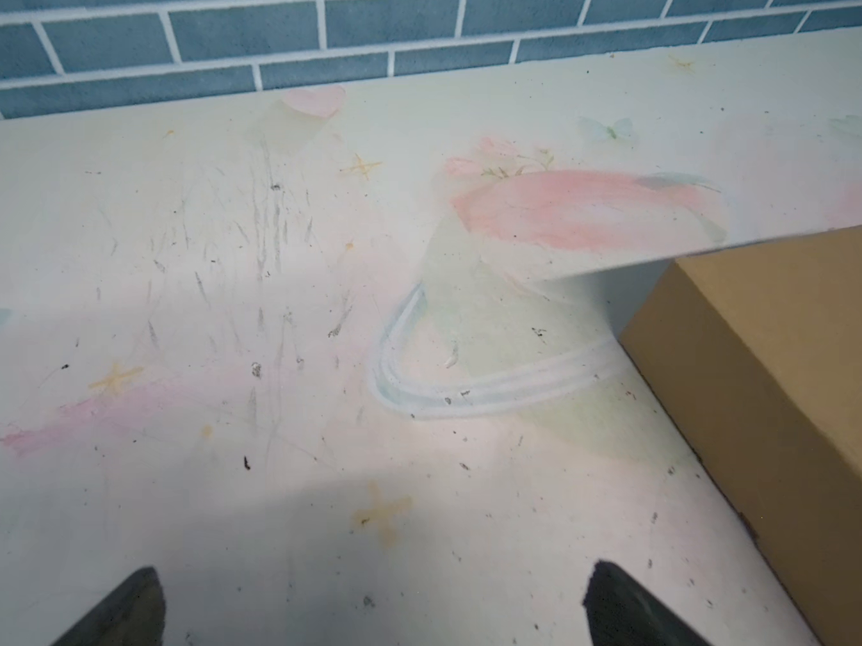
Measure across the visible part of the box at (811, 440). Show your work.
Real size ≈ 14.6 cm
Edges: (811, 236), (811, 627)
Size in the image = 627 − 236 = 391 px
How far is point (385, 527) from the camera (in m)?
0.169
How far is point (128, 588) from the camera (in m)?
0.156
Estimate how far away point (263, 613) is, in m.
0.152
